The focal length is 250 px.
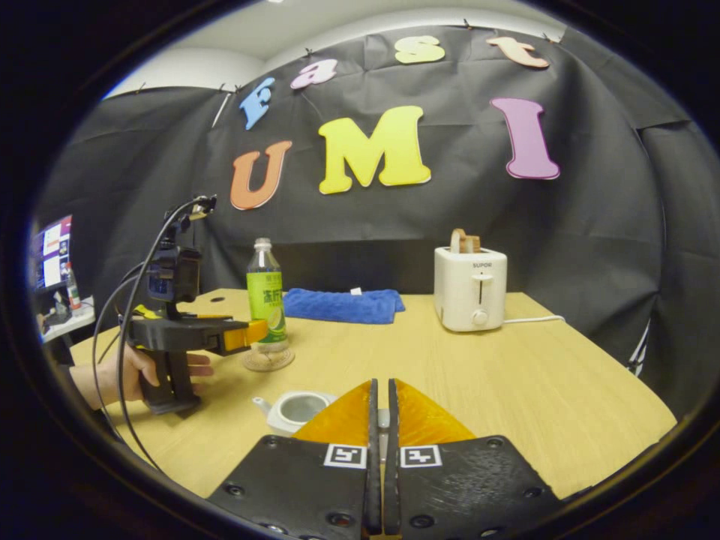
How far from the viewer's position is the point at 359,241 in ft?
2.325

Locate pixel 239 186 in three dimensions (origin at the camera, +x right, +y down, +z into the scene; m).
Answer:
(-0.528, -0.406, 0.886)

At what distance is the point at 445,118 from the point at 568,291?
0.669m

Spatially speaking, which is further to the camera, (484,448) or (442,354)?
(442,354)

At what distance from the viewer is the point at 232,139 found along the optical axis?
2.969 ft

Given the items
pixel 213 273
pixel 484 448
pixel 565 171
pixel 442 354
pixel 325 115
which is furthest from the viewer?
pixel 213 273

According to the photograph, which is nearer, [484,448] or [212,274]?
[484,448]

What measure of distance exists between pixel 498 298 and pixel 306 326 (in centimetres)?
40.1

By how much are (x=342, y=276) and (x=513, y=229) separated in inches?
20.87

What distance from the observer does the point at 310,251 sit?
0.776 m

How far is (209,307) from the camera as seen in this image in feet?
2.134

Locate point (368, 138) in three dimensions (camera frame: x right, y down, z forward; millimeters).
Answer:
(15, -472, 655)

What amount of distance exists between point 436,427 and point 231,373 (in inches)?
13.59

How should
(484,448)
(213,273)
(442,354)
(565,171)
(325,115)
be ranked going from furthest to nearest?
(213,273)
(325,115)
(565,171)
(442,354)
(484,448)

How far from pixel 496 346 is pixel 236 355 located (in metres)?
0.458

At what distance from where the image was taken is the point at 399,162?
2.063 feet

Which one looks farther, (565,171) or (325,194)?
(325,194)

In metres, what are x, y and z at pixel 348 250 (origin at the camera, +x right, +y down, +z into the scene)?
(-0.036, -0.068, 0.728)

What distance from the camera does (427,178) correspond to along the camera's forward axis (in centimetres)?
60.2

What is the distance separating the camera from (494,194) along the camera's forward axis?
1.721 ft

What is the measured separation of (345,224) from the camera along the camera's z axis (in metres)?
0.722

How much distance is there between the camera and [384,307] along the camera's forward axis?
57.8 centimetres

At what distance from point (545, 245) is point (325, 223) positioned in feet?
2.152
